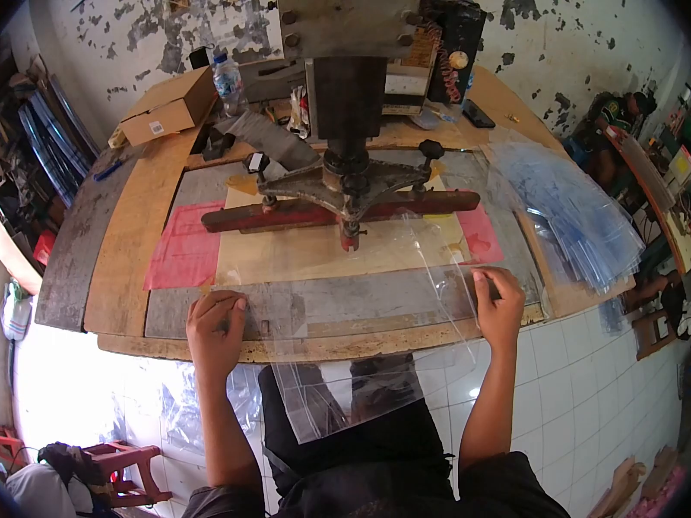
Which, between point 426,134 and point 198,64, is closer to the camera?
point 426,134

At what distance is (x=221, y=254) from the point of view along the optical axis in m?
0.432

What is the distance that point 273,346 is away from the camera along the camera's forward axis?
0.367 m

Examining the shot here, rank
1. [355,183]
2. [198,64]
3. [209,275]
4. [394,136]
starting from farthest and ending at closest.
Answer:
[198,64] > [394,136] > [209,275] > [355,183]

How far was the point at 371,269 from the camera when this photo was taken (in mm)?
426

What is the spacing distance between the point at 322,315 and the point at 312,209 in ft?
0.538

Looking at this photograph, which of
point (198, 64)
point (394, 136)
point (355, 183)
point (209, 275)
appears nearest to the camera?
point (355, 183)

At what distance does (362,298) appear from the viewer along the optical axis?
402mm

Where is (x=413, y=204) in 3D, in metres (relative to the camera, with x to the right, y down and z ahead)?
(0.111, -0.088, 0.420)

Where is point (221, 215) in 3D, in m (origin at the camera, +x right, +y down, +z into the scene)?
(-0.203, -0.070, 0.397)

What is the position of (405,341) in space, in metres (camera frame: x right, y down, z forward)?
(0.090, 0.122, 0.377)

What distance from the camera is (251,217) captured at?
1.314 feet

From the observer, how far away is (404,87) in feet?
1.504

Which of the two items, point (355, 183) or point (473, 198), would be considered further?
point (473, 198)

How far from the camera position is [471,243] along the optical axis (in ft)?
1.487

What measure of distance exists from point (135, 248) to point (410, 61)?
0.682m

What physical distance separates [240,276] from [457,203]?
38.9 cm

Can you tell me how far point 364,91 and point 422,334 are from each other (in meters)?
0.334

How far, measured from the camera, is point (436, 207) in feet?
1.404

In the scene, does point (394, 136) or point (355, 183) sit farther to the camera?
point (394, 136)

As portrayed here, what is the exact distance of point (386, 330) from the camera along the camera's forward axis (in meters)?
0.384

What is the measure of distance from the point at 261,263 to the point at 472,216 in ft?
1.330

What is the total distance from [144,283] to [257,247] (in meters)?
0.247
